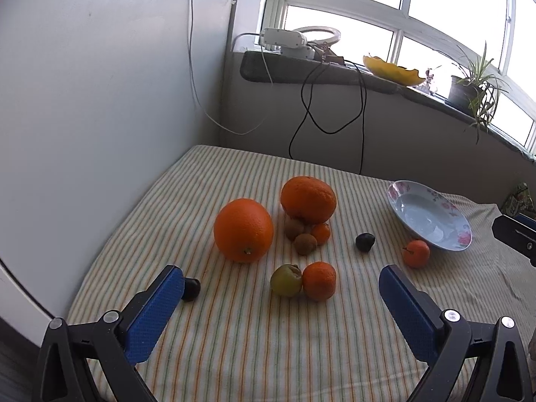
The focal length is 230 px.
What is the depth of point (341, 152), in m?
0.649
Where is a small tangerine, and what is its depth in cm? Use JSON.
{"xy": [321, 233], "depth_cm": 28.7}
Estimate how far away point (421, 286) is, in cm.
24.5
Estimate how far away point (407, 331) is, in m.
0.071
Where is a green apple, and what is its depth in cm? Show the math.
Pixel: (286, 280)
Edges: (270, 279), (302, 281)
Apparent size = √((302 - 270)² + (281 - 279)²) = 32 px
Real size ≈ 3.1 cm
Depth = focal length × real size / apparent size = 230 × 3.1 / 32 = 22.3 cm
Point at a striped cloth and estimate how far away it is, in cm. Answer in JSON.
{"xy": [249, 345], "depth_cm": 17.3}
